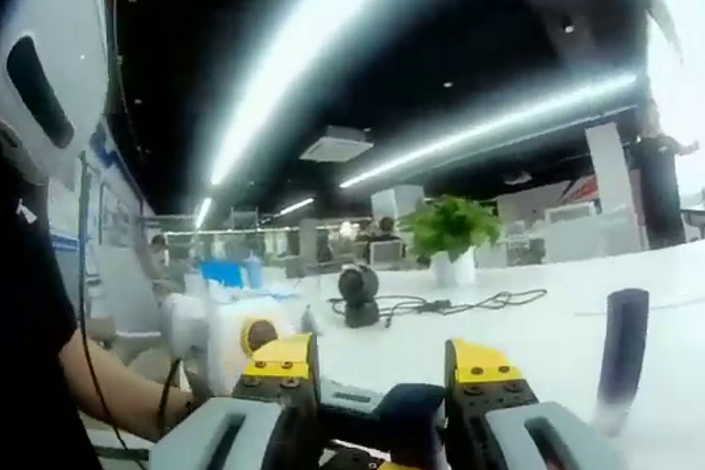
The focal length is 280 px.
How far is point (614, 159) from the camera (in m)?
3.417
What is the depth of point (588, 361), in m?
0.239
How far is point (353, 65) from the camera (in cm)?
240.7
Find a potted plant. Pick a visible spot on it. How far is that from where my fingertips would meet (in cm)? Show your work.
Where the fingertips would meet: pixel (416, 319), depth ≈ 12.8 cm
Potted plant: pixel (449, 227), depth ≈ 86.7 cm
Ahead = object depth − fingertip depth = 86.7 − 12.8 = 73.9 cm
Right of the fingertips ≈ 16.6 cm
Down from the fingertips ≈ 1.3 cm
Total distance = √(ahead² + right² + down²) = √(73.9² + 16.6² + 1.3²) = 75.8 cm
